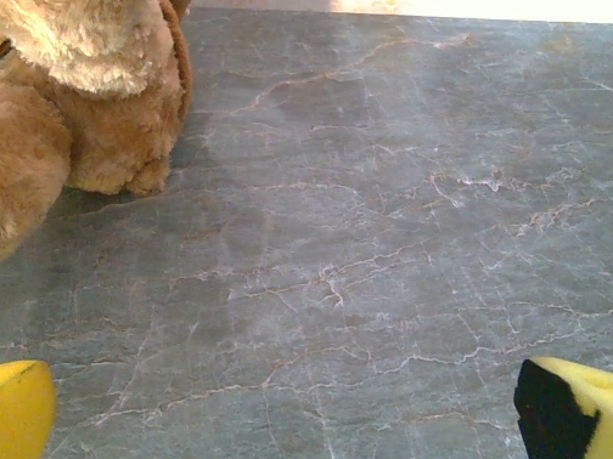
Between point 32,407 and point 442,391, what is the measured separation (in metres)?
0.142

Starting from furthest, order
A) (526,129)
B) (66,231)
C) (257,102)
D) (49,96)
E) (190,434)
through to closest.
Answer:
(257,102), (526,129), (66,231), (49,96), (190,434)

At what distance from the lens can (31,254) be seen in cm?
23.2

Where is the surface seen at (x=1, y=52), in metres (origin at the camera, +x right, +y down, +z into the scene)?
(-0.151, -0.088, 0.221)

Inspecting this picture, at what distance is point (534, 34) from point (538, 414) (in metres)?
0.375

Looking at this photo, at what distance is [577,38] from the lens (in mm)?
377

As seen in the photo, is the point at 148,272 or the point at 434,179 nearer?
the point at 148,272

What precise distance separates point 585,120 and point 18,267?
0.332 metres

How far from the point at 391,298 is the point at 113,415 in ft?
0.398

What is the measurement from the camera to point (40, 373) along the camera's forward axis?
91 millimetres

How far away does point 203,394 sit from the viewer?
0.601 feet

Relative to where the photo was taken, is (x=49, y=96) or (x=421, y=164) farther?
(x=421, y=164)

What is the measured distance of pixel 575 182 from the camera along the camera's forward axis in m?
0.262

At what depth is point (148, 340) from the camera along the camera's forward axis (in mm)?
199

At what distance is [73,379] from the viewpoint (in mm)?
187

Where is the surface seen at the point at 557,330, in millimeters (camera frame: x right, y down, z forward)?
(101, 41, 201)

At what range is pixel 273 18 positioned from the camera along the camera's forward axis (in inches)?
16.62

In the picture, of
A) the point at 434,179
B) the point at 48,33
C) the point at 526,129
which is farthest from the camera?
the point at 526,129

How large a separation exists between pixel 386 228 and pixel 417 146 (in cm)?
7.2

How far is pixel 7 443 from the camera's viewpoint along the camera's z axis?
0.081 metres

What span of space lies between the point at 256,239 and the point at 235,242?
1.0cm

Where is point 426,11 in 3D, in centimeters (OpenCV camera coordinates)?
(10.4, -19.0, 41.3)
